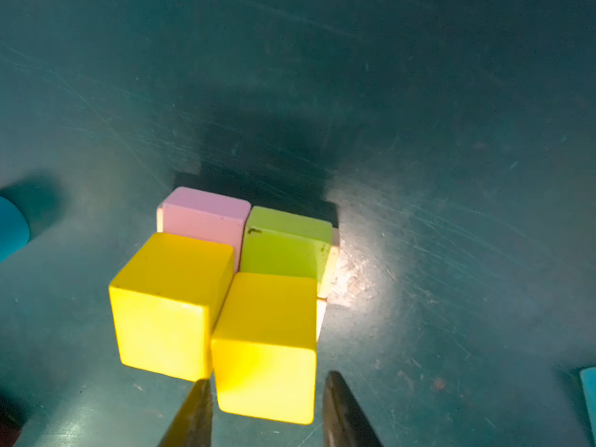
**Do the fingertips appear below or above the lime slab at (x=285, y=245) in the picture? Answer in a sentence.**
In the picture, the fingertips are below the lime slab at (x=285, y=245).

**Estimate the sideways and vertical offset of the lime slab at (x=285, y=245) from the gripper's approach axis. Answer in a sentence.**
Go 1.0 centimeters right and 2.9 centimeters up.

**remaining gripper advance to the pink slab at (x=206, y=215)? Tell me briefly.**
3.6 centimeters along the approach axis.

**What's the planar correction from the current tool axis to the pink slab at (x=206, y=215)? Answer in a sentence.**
The gripper should go 1.7 centimeters left and 3.6 centimeters up.

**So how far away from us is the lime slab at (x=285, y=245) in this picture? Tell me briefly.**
Approximately 10.9 centimeters.

